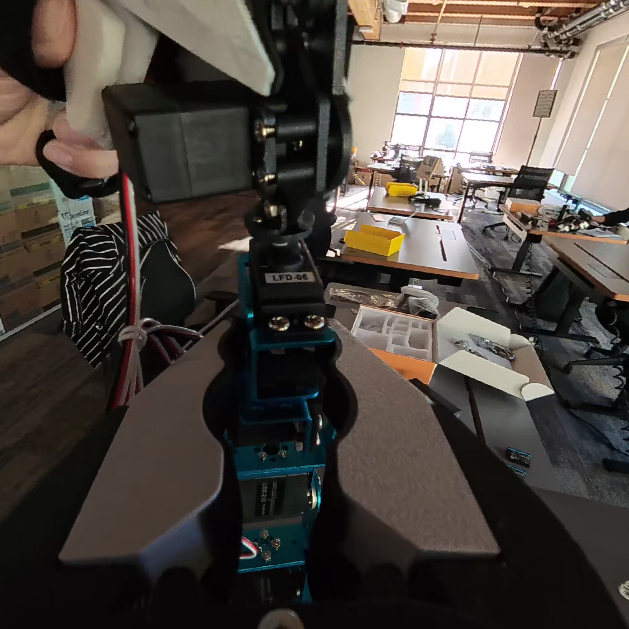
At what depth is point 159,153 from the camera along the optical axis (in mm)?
91

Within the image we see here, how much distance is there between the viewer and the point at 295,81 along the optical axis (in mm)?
100

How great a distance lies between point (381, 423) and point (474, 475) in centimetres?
2.1

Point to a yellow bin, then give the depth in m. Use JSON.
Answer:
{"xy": [374, 238], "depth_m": 2.372}

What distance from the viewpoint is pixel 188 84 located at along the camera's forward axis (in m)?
0.101

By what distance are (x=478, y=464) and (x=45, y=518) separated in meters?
0.079

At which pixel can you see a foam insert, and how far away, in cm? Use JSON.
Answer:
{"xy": [395, 332], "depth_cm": 148.7}

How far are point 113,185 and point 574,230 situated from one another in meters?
4.224

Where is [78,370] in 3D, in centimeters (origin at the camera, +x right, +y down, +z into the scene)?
(-145.6, 35.9, 235.9)

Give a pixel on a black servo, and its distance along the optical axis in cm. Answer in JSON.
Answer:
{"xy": [192, 155], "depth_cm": 9.5}

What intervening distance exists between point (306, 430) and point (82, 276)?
1.707 metres

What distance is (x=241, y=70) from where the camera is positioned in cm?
9.5

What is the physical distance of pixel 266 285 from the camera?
4.62 inches

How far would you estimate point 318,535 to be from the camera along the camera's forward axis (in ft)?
0.450

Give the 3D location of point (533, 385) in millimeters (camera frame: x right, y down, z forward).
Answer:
(646, 224, 1237)

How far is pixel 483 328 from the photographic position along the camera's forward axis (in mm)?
1555

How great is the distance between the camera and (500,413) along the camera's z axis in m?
1.231
